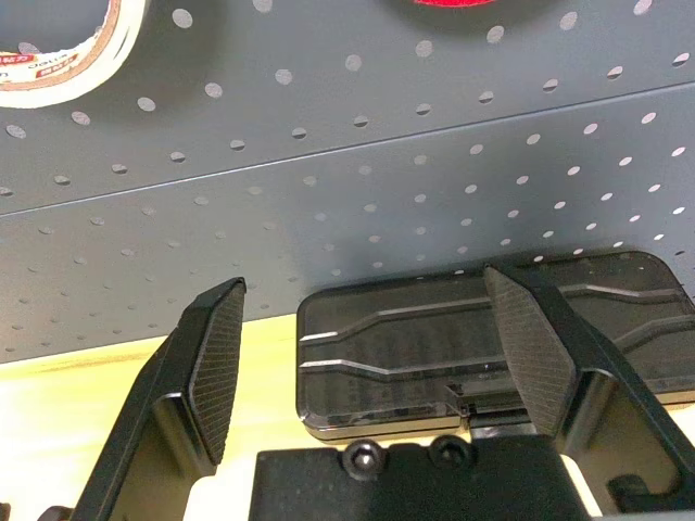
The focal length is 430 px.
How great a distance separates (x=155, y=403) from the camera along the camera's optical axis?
7.5 cm

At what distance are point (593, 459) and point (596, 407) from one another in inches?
0.45

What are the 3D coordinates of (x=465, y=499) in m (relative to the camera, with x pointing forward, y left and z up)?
(0.058, -0.017, -0.033)

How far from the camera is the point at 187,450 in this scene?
0.084 m

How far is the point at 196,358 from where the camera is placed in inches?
3.39

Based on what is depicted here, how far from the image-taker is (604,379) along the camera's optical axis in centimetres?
7.8

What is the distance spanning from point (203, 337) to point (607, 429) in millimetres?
82

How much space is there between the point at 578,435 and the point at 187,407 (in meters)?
0.078

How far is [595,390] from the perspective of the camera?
0.263 ft

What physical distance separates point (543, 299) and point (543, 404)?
0.024 m

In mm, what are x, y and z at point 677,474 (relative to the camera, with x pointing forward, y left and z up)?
(63, -50, -32)

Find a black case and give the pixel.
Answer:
[436, 341]

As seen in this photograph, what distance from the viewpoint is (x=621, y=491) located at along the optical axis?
6.4 cm

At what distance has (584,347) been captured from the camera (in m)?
0.084

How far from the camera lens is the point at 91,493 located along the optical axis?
0.202ft
